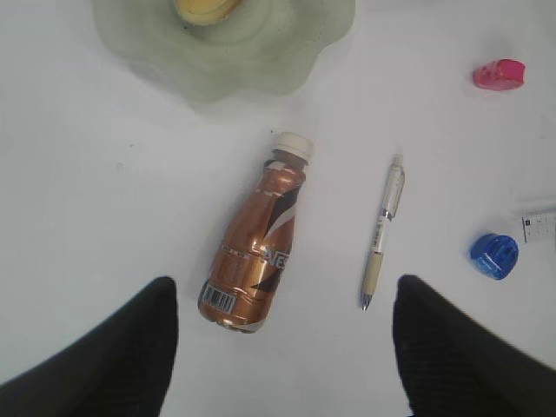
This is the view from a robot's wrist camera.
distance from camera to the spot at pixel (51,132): 36.3 cm
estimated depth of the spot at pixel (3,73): 35.8 cm
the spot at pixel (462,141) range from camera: 41.8 cm
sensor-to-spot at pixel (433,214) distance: 41.4 cm
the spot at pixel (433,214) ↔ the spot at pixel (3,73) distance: 40.0 cm
